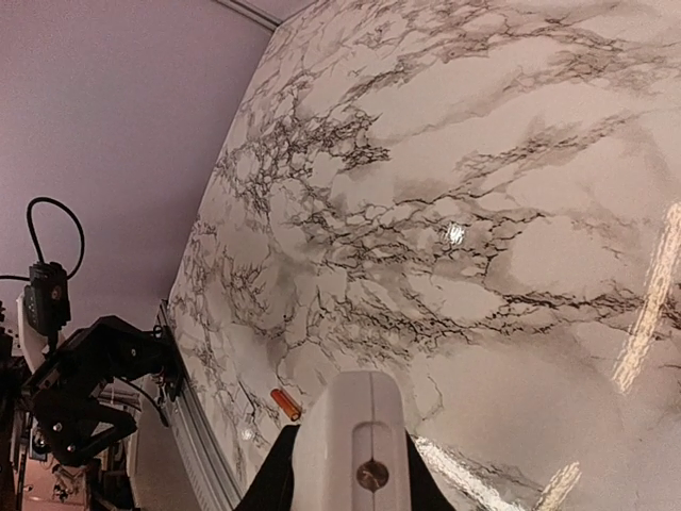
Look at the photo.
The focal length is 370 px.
> Which one is closer to the lens, pixel (x=311, y=296) or pixel (x=623, y=366), in this image?
pixel (x=623, y=366)
> Find the real distance, not the image one, between pixel (x=334, y=152) and pixel (x=129, y=153). No need to be exact.
55 cm
> Is distance camera to pixel (x=60, y=157) smaller than 110 cm? (yes/no)
yes
> Estimate how far pixel (x=623, y=366) lies from pixel (x=60, y=157) in the physical scene. No need to be exact.
90 cm
> Q: distance between pixel (x=122, y=81) and pixel (x=311, y=296)? No need to be exact.
67 cm
> Checking: how far is pixel (x=122, y=81) from my camera right now? No need to be exact.
64 cm
> What's the distance to pixel (x=334, y=152) from the camera position? No need to be exact.
38 cm
